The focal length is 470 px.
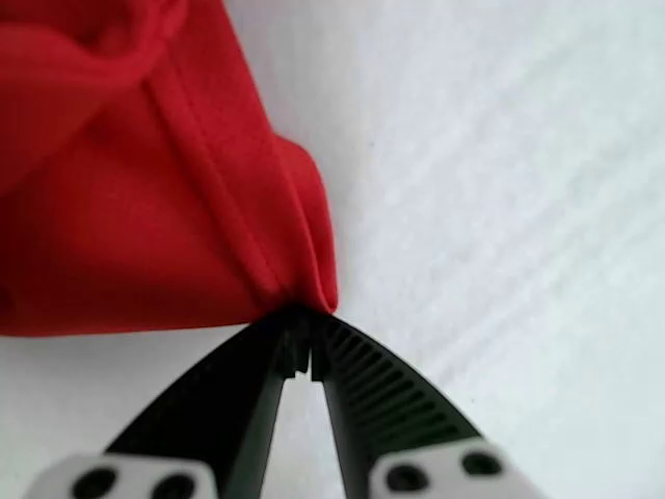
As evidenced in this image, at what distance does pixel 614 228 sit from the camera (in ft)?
0.598

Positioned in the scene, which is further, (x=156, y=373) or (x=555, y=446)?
(x=555, y=446)

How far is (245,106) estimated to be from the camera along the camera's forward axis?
0.117 metres

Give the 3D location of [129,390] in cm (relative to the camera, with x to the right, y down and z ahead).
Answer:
(-6.7, 4.6, 15.6)

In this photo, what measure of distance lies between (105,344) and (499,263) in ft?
0.463

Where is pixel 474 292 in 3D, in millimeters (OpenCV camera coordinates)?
(56, 17, 186)

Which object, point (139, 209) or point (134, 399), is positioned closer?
point (139, 209)

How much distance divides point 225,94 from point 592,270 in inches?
6.27

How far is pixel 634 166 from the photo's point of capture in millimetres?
170

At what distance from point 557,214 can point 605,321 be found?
0.065 m

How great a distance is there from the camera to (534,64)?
0.146m

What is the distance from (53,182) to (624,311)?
0.720 ft

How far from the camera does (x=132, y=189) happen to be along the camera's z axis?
4.73 inches

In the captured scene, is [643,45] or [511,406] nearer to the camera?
[643,45]

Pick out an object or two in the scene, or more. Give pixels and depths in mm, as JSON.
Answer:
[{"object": "red shirt", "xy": [126, 187], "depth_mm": 119}]

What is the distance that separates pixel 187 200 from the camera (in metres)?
0.124

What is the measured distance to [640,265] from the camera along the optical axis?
19.4 centimetres

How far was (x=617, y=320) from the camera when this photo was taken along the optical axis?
20.7cm
